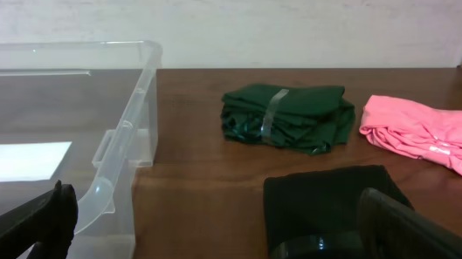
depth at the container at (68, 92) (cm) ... 37.2
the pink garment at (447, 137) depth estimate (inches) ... 13.5
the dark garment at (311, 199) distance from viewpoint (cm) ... 25.4
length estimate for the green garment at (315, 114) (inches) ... 7.6
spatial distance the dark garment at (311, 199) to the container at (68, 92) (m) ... 0.321
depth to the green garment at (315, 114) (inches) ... 14.4
